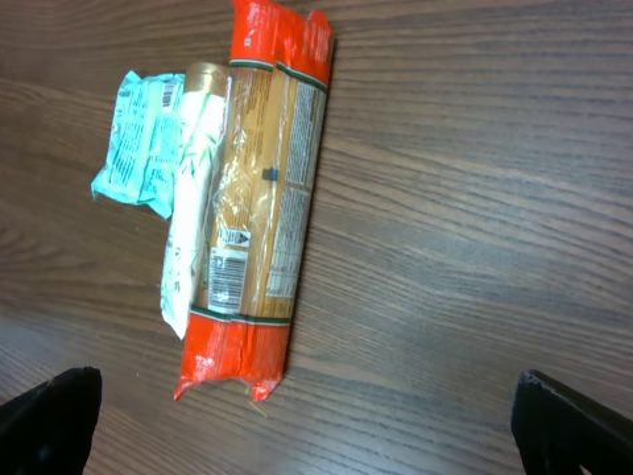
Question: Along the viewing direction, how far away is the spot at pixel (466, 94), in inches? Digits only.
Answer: 12.1

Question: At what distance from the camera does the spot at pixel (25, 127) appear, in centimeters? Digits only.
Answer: 46.9

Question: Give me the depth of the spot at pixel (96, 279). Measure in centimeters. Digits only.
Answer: 41.3

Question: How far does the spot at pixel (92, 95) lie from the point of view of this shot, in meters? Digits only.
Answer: 0.436

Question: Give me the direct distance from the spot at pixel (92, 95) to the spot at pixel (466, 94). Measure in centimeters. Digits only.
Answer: 36.6

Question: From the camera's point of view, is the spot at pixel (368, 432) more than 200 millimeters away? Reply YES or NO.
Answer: YES

